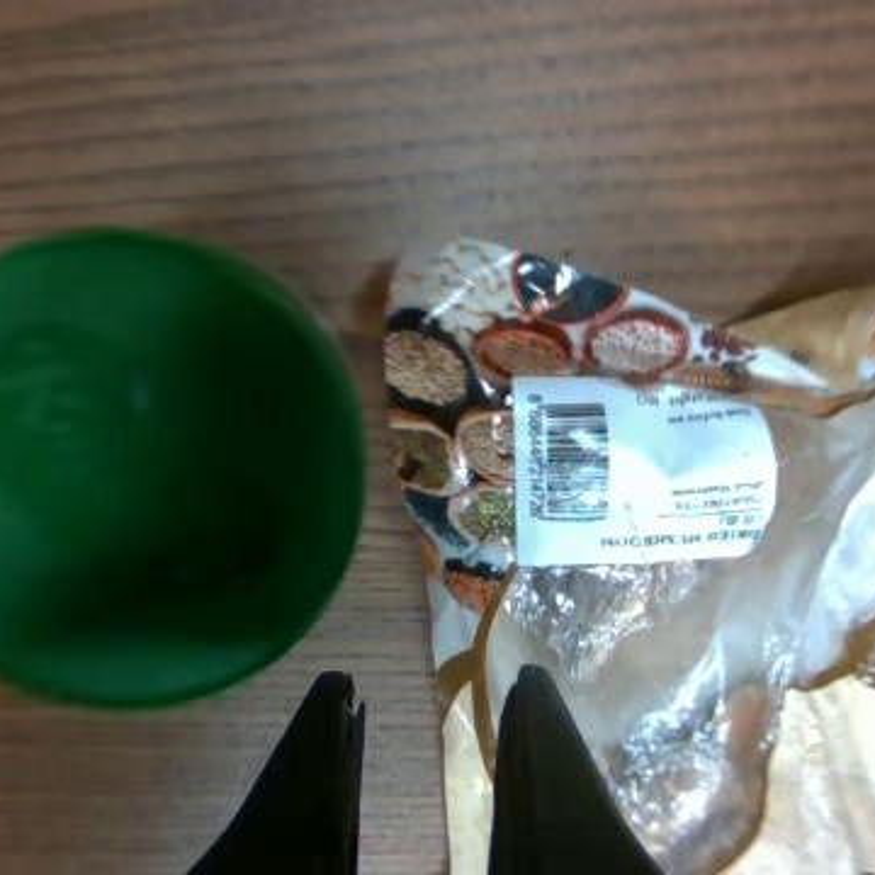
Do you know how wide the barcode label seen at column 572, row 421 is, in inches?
0.5 in
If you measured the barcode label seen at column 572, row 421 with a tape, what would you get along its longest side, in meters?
0.022 m
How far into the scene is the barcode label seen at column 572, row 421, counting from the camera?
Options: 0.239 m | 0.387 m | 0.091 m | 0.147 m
0.147 m
